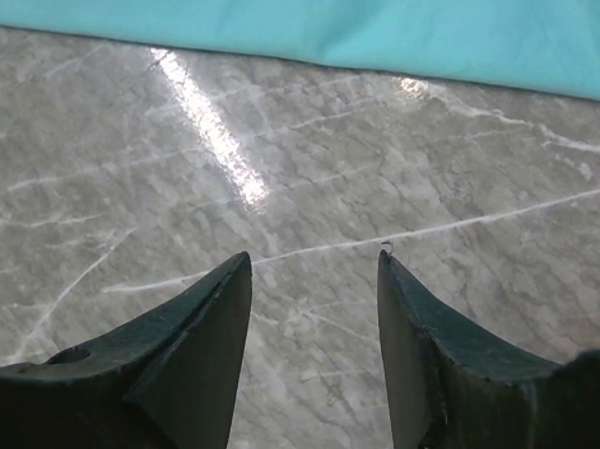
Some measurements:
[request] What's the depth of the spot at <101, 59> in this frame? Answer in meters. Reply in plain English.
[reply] 0.324 m.
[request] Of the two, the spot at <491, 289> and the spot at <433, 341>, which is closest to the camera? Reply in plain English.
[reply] The spot at <433, 341> is closer.
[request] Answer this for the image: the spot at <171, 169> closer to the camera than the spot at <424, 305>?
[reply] nope
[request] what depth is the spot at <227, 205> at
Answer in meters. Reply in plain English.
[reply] It's about 0.309 m away.
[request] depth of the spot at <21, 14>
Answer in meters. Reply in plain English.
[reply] Maybe 0.333 m.
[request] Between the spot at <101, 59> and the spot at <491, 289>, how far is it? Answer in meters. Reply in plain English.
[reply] Somewhere around 0.278 m.
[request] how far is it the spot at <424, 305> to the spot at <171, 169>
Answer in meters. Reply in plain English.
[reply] Looks like 0.245 m.
